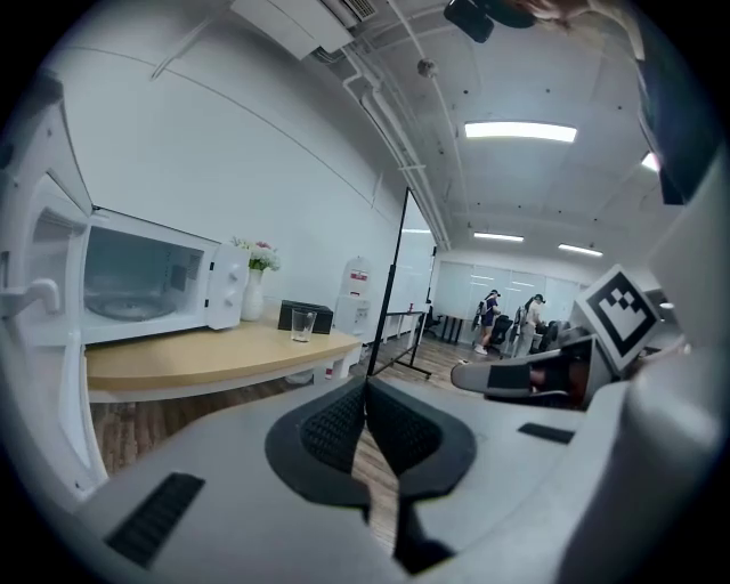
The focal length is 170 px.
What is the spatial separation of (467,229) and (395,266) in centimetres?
504.8

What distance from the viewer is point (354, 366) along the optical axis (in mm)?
2039

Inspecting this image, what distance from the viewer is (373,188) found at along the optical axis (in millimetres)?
2305

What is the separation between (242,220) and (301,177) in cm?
70.5

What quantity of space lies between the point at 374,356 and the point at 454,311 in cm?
428.7

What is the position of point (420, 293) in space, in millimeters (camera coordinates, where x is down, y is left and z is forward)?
(26, -606, 1752)

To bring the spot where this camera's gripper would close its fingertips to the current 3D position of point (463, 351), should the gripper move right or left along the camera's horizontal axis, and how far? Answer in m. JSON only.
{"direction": "right", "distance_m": 2.299}

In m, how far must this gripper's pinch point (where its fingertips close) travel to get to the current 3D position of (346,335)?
0.631

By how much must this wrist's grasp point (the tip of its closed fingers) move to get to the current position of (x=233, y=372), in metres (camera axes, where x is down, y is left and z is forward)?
(0.115, 0.275, 0.178)

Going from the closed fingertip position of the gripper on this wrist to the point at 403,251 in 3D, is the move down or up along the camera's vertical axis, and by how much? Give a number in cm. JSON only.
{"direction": "up", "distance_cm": 32.9}

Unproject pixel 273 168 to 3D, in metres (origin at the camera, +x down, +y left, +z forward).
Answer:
(-1.010, 0.731, 1.141)

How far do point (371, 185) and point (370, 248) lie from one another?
3.032 ft

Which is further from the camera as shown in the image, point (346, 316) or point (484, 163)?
point (484, 163)

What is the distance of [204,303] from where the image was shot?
374 millimetres

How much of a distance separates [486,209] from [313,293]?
4.813 m

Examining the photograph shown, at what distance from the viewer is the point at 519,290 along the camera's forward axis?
3755mm

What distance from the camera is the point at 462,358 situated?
3007mm

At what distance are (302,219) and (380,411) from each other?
168.1 centimetres

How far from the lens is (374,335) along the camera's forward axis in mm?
2986

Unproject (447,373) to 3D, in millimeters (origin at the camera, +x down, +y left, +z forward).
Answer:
(1215, -1254, 2246)

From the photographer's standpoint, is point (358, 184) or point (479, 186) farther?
point (479, 186)

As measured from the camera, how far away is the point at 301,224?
4.879 feet

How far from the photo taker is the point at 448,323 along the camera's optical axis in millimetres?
4495

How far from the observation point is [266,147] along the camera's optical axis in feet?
3.407

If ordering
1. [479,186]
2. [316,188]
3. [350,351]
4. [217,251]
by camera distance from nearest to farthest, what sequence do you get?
[217,251], [350,351], [316,188], [479,186]

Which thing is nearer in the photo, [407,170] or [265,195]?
[265,195]

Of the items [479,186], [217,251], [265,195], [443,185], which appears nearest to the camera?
[217,251]
